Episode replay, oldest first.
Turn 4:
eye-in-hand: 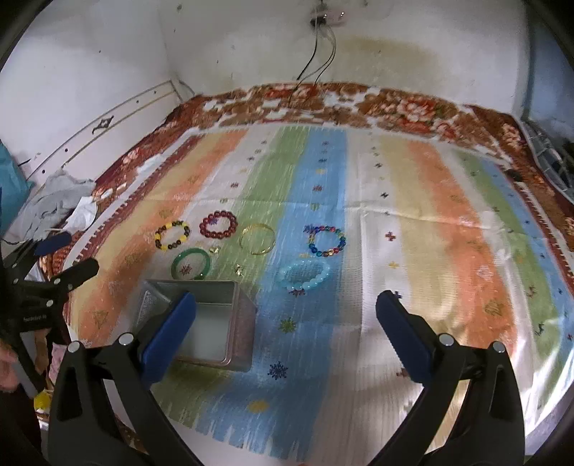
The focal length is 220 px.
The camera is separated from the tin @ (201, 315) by 27.5 cm.
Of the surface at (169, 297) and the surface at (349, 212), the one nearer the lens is the surface at (169, 297).
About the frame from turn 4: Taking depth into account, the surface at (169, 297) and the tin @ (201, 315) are 5.4 cm apart.
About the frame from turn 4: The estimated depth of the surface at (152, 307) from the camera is 25.0 cm.
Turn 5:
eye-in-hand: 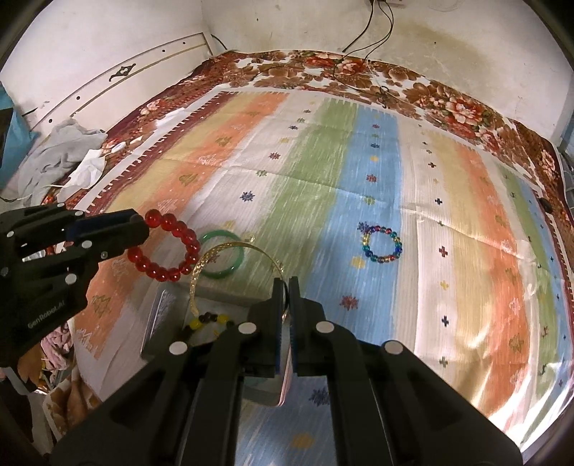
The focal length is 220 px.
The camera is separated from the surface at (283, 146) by 43.5 cm.
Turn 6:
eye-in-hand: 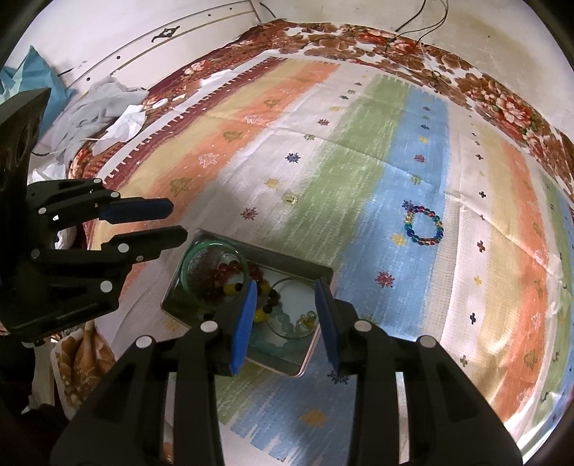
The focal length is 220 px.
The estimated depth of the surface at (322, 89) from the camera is 44.7 cm.
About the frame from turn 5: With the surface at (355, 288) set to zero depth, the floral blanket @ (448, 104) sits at 32.8 cm.
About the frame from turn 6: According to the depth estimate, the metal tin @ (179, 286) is 19.3 cm from the camera.
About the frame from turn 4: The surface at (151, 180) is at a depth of 57.9 cm.
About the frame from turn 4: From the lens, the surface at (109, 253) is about 37.1 cm away.
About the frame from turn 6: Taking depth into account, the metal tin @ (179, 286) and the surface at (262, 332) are 9.8 cm apart.
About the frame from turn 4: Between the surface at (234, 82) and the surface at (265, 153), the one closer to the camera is the surface at (265, 153).
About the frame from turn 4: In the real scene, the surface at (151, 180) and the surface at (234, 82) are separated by 85.2 cm, point to point.
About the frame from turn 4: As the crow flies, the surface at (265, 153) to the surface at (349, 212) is 31.4 cm.
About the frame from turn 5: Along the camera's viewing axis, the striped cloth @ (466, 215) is 32.6 cm out.
